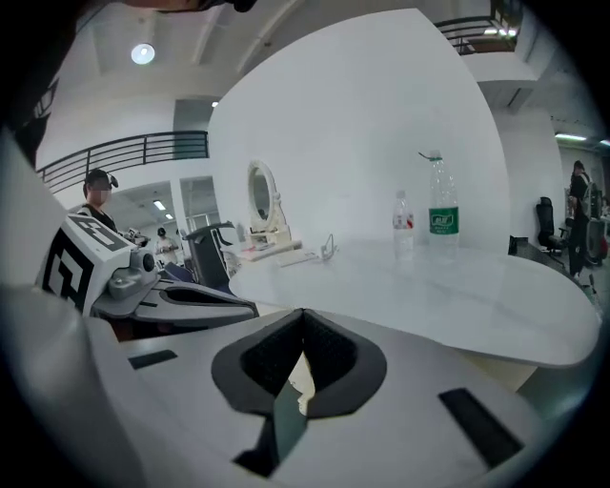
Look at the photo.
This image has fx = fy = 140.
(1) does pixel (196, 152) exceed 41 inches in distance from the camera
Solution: yep
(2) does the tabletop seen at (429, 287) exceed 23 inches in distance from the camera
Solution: nope
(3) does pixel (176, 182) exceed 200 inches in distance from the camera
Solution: nope
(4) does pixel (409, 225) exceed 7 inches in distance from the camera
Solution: yep
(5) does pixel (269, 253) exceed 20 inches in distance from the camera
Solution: yep
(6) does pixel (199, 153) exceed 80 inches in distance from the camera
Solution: yep
